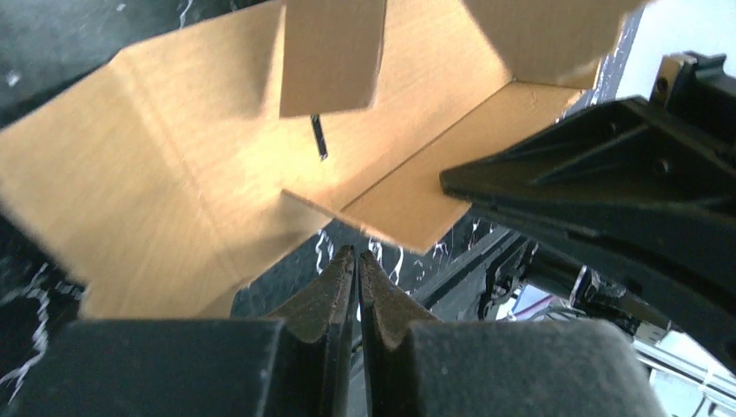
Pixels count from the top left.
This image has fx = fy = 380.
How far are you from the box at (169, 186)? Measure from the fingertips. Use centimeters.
7.1

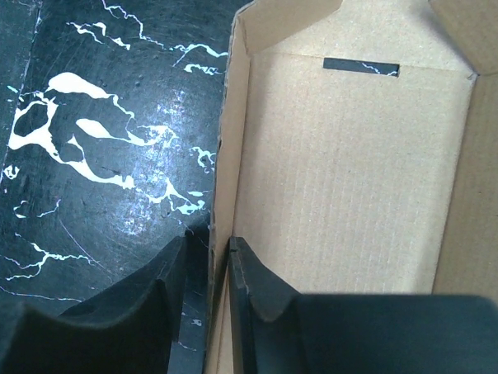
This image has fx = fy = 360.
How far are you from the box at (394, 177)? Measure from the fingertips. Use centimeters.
8.2

